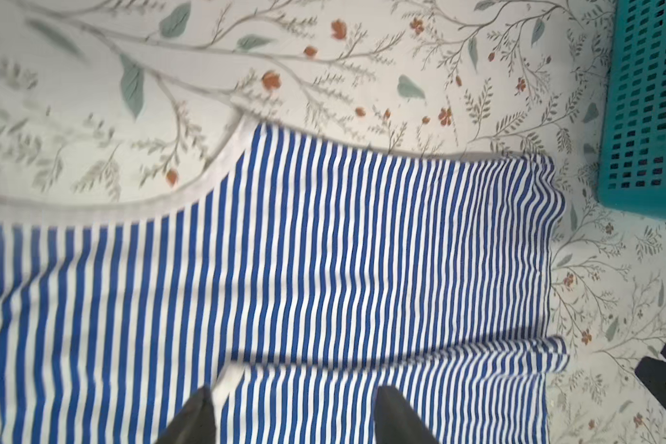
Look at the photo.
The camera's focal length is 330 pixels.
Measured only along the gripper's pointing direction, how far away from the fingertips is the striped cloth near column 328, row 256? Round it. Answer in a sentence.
Projected onto the approach axis, the distance from the fingertips to the striped cloth near column 328, row 256 comes to 17 centimetres.

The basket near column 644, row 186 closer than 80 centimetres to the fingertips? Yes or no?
Yes

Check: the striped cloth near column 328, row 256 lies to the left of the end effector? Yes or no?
No

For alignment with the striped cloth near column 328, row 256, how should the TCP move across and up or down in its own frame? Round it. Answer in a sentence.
The alignment correction needed for the striped cloth near column 328, row 256 in gripper coordinates is 2 centimetres right and 6 centimetres down.

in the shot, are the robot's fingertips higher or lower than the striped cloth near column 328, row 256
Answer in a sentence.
In the shot, the robot's fingertips appear lower than the striped cloth near column 328, row 256.

